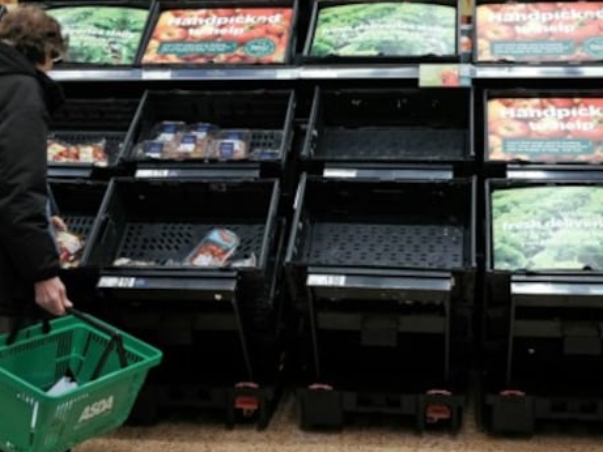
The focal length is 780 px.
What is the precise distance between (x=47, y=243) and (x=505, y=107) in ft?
6.03

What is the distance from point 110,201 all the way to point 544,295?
1671 millimetres

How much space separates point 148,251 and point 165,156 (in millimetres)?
394

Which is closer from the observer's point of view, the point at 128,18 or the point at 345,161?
the point at 345,161

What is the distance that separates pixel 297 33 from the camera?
3610mm

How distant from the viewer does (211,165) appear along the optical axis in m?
3.09

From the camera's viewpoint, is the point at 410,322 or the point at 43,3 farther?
the point at 43,3

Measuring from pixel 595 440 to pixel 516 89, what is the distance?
143 centimetres

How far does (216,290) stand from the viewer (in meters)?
2.71

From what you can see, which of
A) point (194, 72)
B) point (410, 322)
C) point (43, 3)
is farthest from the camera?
point (43, 3)

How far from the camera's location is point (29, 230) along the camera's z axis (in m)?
2.32

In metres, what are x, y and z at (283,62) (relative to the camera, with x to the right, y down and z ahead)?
(-0.07, -0.69, 3.29)

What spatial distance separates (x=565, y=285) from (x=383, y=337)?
66 centimetres

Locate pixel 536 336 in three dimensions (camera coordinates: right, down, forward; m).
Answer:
(0.83, 0.39, 2.68)

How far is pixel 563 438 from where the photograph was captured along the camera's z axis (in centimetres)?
284

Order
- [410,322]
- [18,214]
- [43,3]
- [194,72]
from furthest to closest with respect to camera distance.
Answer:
[43,3], [194,72], [410,322], [18,214]

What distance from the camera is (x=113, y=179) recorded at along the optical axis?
3.10 metres

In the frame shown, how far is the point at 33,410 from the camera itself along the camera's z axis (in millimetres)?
2273

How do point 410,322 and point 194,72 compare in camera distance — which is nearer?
point 410,322

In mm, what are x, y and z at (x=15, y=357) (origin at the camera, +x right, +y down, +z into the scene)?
(-926, 428, 2589)

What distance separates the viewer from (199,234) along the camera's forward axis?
3.22 meters

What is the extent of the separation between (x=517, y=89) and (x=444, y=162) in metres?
0.51

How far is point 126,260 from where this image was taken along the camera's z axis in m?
3.10
